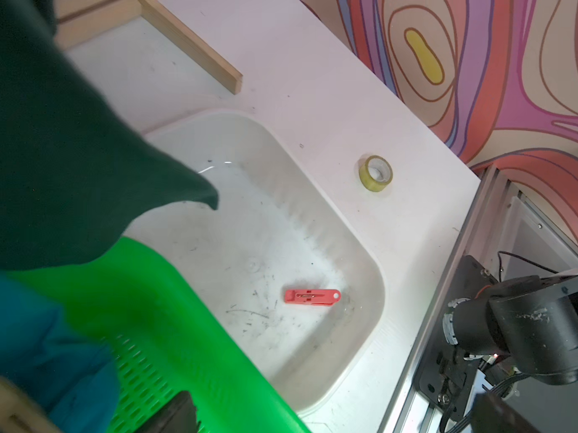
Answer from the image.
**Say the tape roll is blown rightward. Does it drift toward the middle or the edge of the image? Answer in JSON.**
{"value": "the edge"}

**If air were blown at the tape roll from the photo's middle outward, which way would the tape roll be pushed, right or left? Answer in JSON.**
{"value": "right"}

